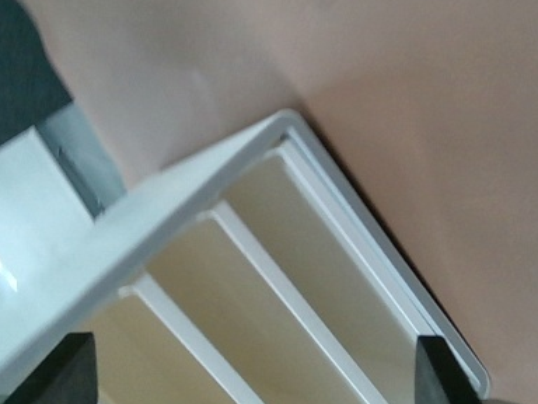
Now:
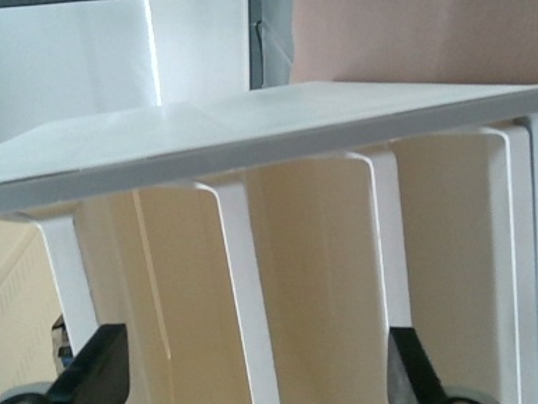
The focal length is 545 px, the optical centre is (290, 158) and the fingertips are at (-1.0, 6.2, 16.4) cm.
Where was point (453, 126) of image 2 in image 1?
[249, 162]
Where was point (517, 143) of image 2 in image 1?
[290, 150]
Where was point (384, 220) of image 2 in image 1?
[245, 243]
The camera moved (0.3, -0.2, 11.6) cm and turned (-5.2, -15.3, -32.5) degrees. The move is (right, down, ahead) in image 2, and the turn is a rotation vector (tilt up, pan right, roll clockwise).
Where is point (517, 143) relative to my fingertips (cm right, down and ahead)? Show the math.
Same point in image 1: (290, 150)
Lens distortion: small
Without the rotation = (290, 150) rotated by (5.2, 15.3, 32.5) degrees = (450, 144)
Shift in x = 450 - 517 = -67 px
Pixels from centre = 450 - 290 = 160 px
Depth = (focal length * move right - pixels from centre * move ahead) / shift = (545 * 0.3 - 160 * 11.6) / (-67) = (163.5 - 1856) / (-67) = -1692.5 / (-67) = 25.3 cm
Right of the camera = (x - centre x) * depth / focal length = (517 - 290) * 25.3 / 545 = 10.5 cm
Down from the camera = (y - centre y) * depth / focal length = (143 - 158) * 25.3 / 545 = -0.7 cm
Offset = (right, down, depth) - fingertips = (10.5, -0.7, 25.3) - (-1.0, 6.2, 16.4) = (11.5, -6.9, 8.9) cm
Between the fingers? no
